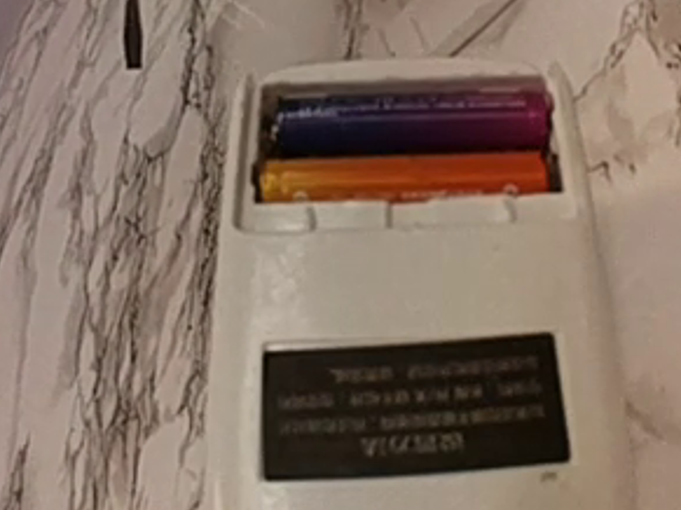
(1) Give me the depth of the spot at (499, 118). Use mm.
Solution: 118 mm
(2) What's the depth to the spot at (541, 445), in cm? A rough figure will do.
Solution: 9 cm
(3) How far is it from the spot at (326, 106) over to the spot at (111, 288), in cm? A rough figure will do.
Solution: 23 cm
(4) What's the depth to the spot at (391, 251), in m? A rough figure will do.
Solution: 0.11 m
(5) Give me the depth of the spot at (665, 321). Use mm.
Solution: 144 mm
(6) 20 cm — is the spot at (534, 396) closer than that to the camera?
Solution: yes
